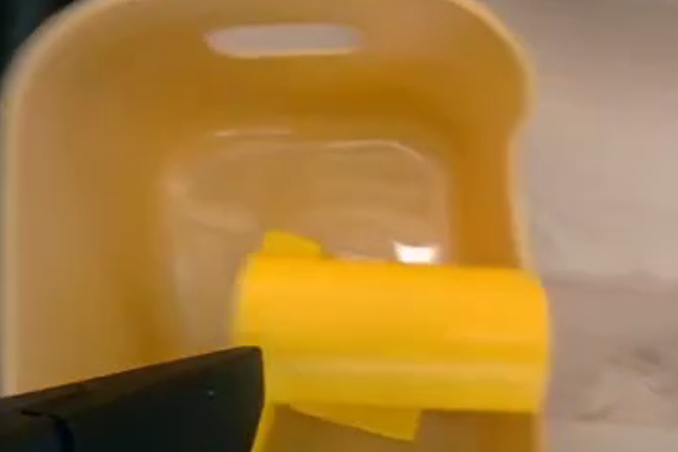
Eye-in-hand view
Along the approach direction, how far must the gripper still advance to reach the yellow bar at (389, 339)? Approx. 2.6 cm.
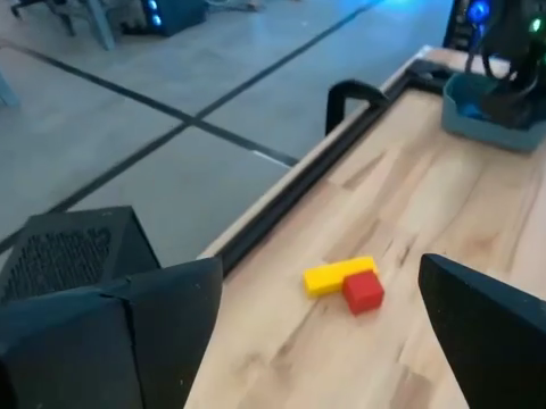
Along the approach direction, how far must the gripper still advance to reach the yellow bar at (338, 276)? Approx. 23.2 cm.
